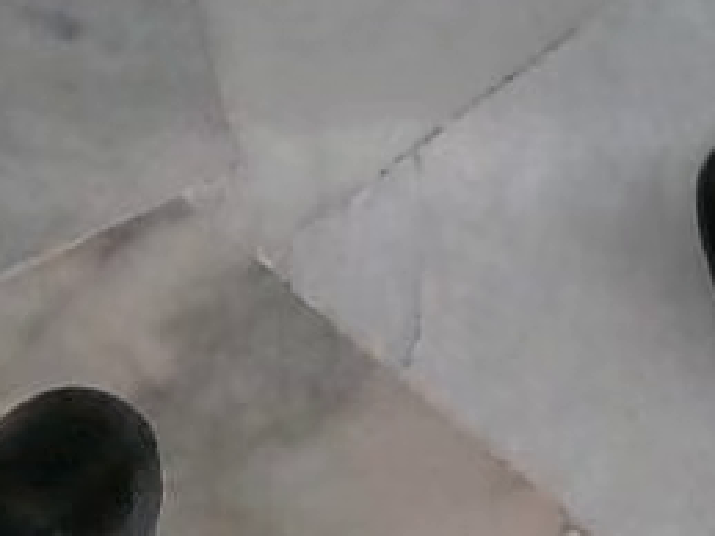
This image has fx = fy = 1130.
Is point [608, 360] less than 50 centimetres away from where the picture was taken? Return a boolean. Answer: false
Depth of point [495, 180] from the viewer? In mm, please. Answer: 609 millimetres, roughly.
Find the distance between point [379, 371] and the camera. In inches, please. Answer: Estimated at 25 inches.
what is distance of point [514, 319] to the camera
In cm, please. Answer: It's roughly 61 centimetres from the lens.
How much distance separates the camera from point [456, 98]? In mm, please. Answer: 610 millimetres, roughly.
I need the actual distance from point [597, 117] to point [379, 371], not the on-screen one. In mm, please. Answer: Roughly 183 millimetres in a straight line.
